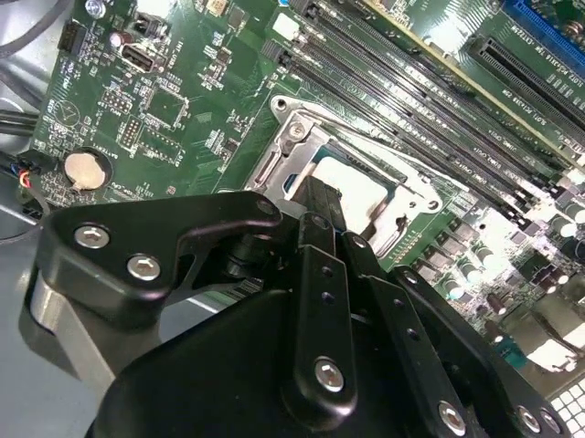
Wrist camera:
By my estimate, the surface at <388, 208> is 19 cm from the camera.
The picture puts the surface at <181, 115> at a depth of 18 cm.
The difference in camera distance, the surface at <189, 100> minus the surface at <137, 276>, is 10 cm.
